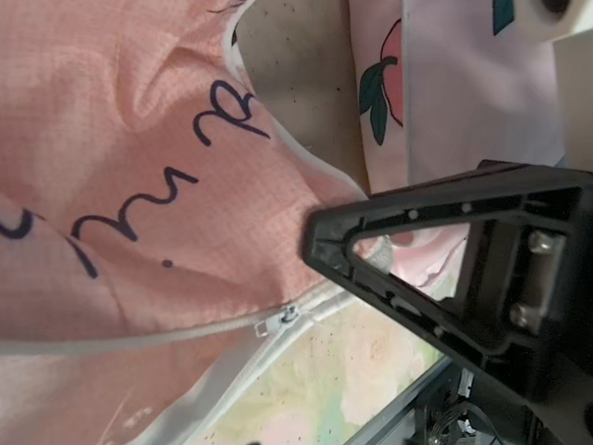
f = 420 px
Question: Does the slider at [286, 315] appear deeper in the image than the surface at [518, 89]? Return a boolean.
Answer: False

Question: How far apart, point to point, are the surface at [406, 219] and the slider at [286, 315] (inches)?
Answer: 1.8 inches

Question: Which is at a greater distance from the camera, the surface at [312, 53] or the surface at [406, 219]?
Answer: The surface at [312, 53]

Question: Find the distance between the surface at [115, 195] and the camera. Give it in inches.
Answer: 5.3 inches

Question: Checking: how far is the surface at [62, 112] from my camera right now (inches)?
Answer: 5.0 inches

